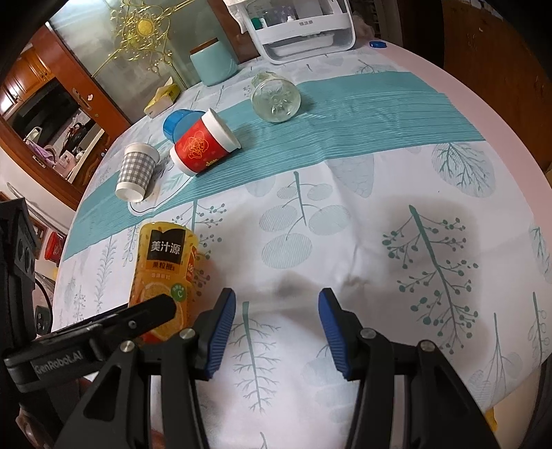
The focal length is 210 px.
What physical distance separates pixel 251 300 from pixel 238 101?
1.213 ft

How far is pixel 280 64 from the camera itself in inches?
15.63

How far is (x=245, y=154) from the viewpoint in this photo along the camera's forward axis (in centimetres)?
25.6

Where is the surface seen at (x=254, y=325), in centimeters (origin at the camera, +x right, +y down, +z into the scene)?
(-1.8, 7.0, 15.8)

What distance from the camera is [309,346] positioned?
0.456ft

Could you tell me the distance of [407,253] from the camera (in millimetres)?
144

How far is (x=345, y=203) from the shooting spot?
0.594ft

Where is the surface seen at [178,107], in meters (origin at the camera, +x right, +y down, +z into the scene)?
(-0.283, -0.376, 0.475)

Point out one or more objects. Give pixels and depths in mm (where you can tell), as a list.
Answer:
- teal canister (214, 62): 399 mm
- white appliance (304, 27)

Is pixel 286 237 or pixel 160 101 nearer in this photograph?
pixel 286 237

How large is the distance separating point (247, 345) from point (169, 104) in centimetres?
69.7

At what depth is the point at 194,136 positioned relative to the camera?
22.0cm

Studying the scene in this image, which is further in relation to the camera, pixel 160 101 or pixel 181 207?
pixel 160 101

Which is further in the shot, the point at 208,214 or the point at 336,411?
the point at 208,214

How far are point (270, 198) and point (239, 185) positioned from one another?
0.048 metres

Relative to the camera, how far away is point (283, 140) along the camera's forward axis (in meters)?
0.246

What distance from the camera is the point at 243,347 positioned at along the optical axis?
0.154 meters

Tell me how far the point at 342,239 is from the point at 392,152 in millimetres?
118
